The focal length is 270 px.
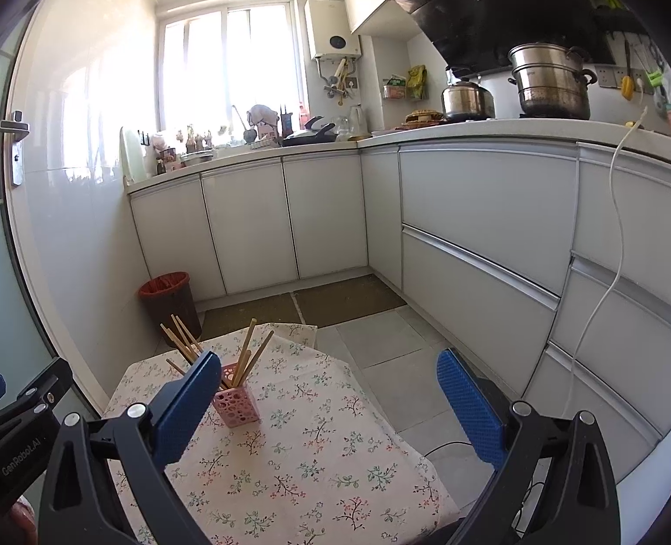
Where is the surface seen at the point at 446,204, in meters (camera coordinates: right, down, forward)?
(0.349, -0.215, 0.777)

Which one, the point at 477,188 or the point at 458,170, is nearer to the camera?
the point at 477,188

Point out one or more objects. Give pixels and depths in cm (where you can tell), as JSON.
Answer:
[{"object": "white cable", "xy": [621, 257]}, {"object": "holder", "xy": [236, 403], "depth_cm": 41.4}]

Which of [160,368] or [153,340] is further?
[153,340]

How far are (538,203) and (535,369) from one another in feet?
1.34

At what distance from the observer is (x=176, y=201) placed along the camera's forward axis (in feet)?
3.63

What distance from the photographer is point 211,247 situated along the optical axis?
1.25 m

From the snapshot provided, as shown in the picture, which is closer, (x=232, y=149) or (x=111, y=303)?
(x=111, y=303)

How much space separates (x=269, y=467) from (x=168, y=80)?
7.531 ft

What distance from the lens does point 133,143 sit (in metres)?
1.02

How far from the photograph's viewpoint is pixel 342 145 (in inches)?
49.02

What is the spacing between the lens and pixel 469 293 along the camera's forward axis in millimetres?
759

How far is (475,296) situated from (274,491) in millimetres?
723

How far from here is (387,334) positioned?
1.09 meters

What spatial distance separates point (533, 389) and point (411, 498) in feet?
1.56

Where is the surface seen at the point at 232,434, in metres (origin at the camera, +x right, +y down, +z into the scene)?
(-0.194, 0.305, 0.411)

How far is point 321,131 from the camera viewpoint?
121.7 centimetres

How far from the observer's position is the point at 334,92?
160.5 cm
